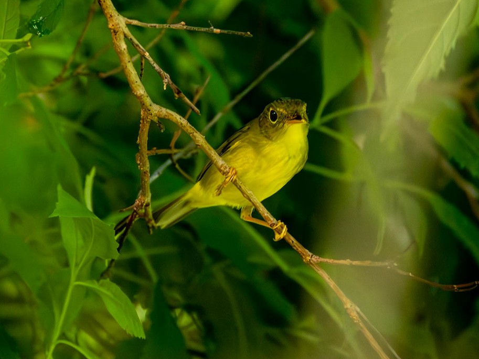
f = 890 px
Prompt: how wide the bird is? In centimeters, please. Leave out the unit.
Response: 4.8

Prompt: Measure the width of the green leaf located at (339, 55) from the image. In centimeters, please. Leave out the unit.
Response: 2.1

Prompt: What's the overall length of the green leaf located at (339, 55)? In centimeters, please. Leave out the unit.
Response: 5.7

